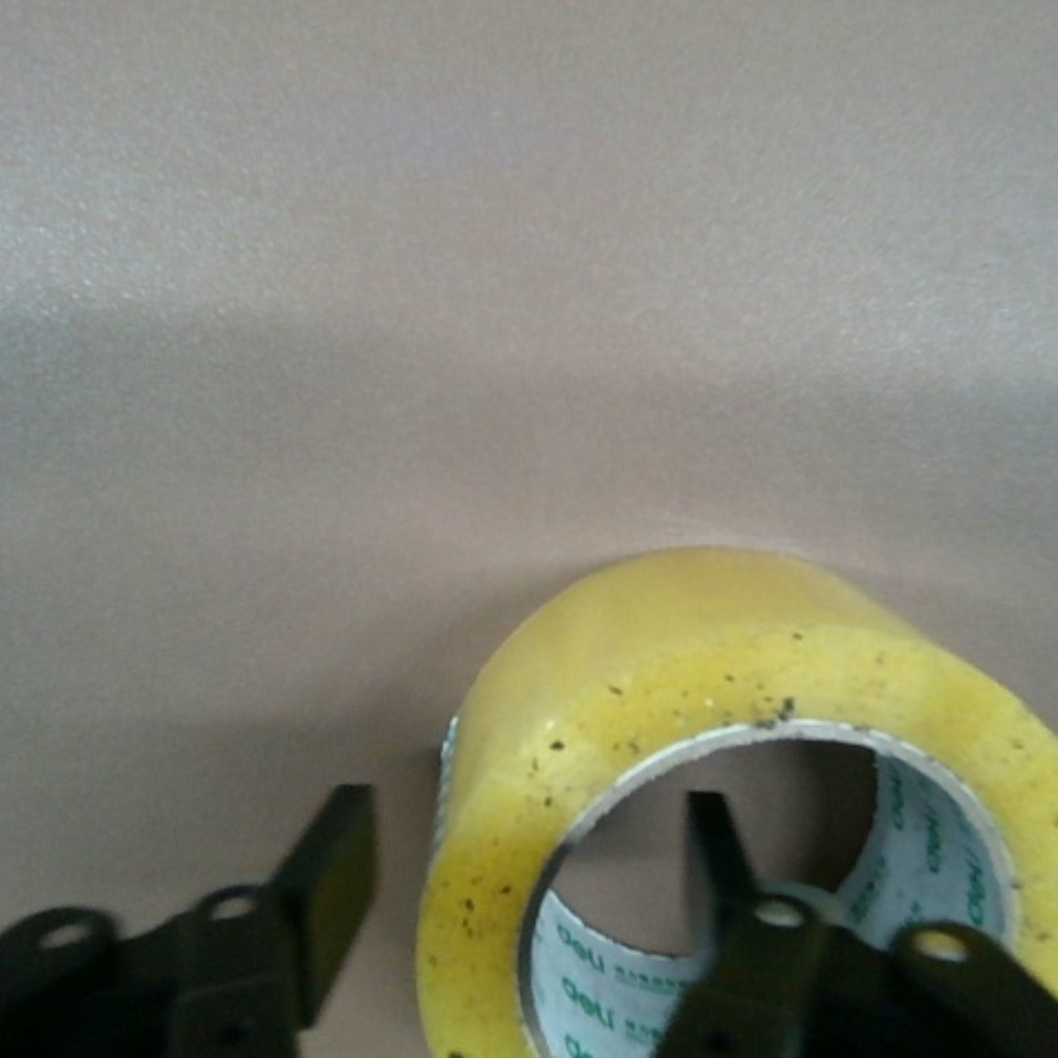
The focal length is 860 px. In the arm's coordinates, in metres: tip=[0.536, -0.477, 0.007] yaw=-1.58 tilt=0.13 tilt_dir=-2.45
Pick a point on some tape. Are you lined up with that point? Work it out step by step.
Tape: pixel (671, 660)
Going straight down, the gripper lands at: (528, 861)
Offset right in the image ≈ 0.020 m
Offset up in the image ≈ 0.054 m
Image right, in the arm's axes = (cos(yaw), sin(yaw)) = (cos(-1.58), sin(-1.58)) = (-0.009, -1.000)
Image up, in the arm's axes = (-sin(yaw), cos(yaw)) = (1.000, -0.009)
Move = offset right · image right + offset up · image up = 0.020 · (-0.009, -1.000) + 0.054 · (1.000, -0.009) = (0.054, -0.020) m
New position = tip + move = (0.536, -0.477) + (0.054, -0.020) = (0.590, -0.497) m
Length of the move = √(0.054² + (-0.020)²) = 0.058 m
Lined up (within 0.02 m)? 0.058 ≥ 0.02, so no
